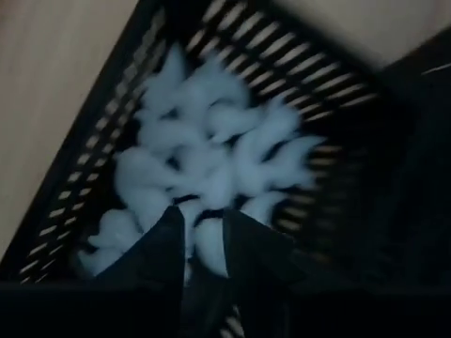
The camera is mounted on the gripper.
### Robot, how far are your fingertips from the small white ghost-shaped decoration near (118, 236)? [cm] Just the number.
4.7

